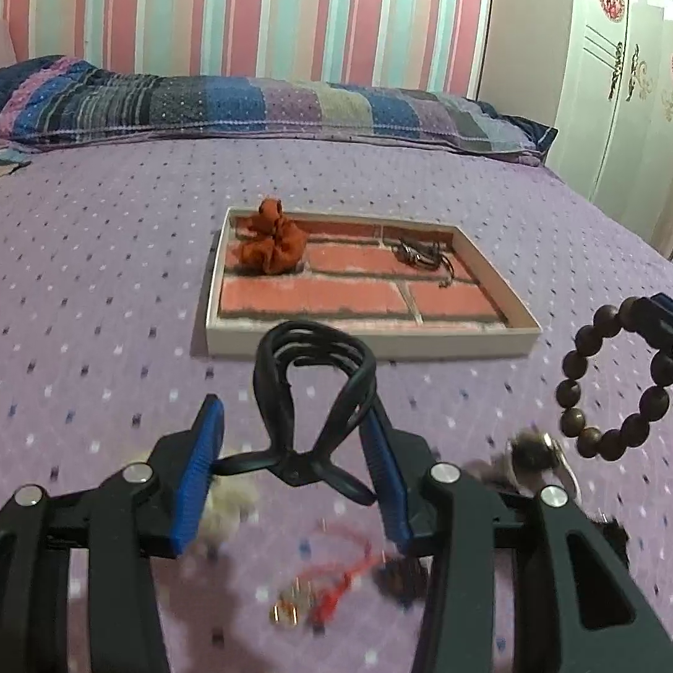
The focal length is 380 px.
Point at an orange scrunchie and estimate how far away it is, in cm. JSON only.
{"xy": [276, 251], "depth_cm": 40.8}
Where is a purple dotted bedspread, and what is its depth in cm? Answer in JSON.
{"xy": [32, 343], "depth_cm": 29.3}
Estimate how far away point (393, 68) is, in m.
1.469
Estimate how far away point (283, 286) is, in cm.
40.4
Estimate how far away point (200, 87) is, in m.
0.977
